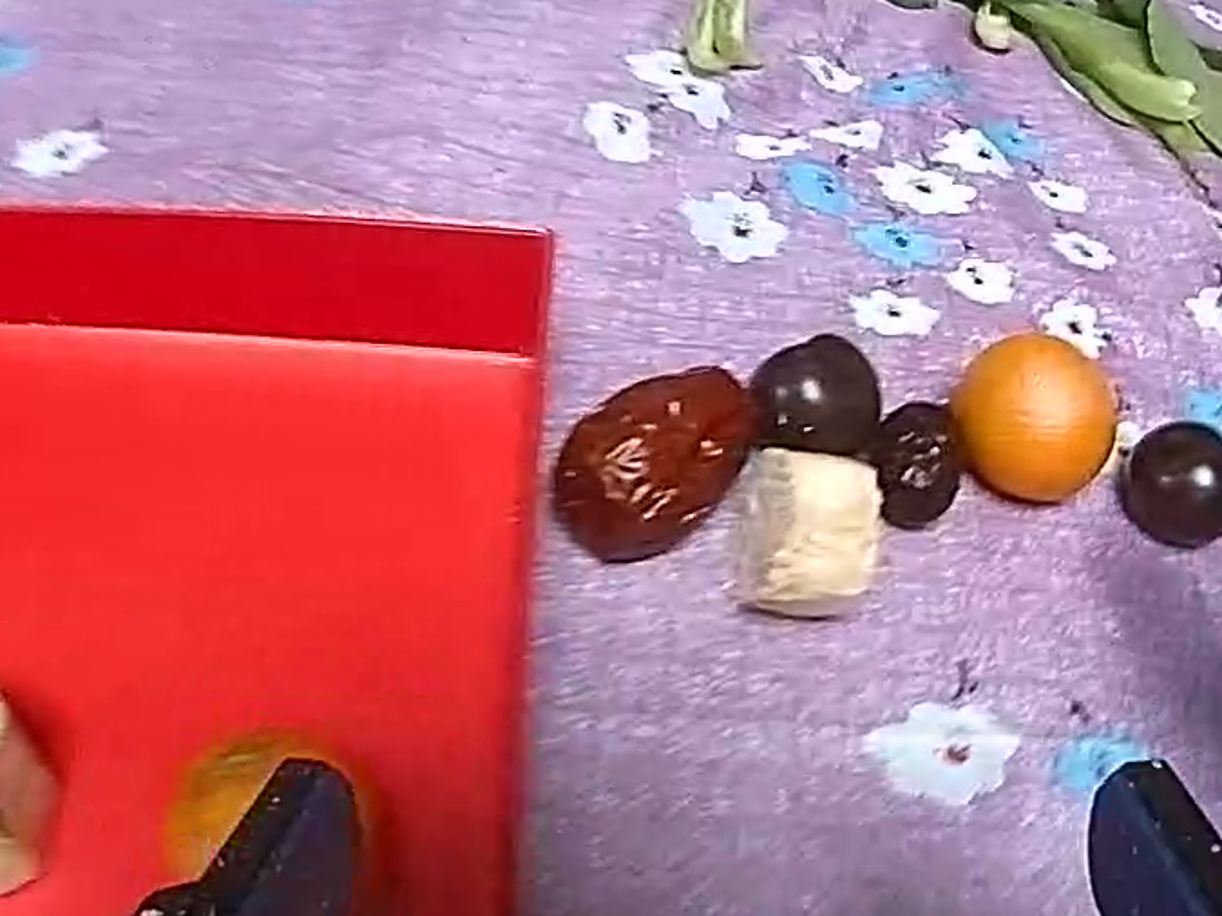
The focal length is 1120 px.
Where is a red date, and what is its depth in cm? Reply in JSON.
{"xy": [652, 464], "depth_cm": 19.8}
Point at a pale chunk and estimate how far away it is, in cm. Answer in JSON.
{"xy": [810, 533], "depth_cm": 18.9}
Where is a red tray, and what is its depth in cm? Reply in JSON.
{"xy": [100, 270], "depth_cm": 20.6}
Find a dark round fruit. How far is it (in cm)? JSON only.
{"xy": [1177, 487], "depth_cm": 22.7}
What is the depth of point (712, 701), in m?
0.19
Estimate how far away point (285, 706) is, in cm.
17.3
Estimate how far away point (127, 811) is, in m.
0.15
